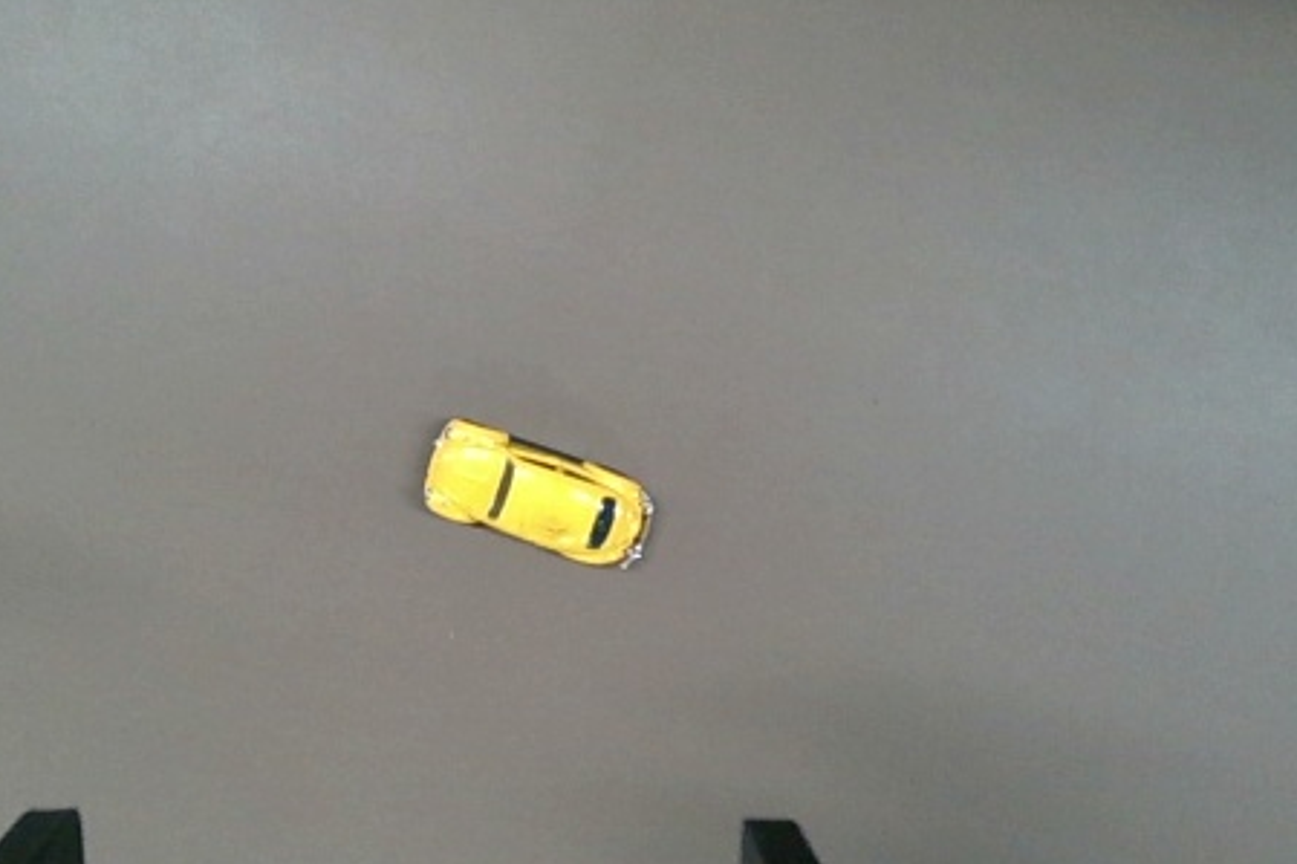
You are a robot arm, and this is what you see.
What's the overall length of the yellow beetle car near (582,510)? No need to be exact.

It's 11 cm long.

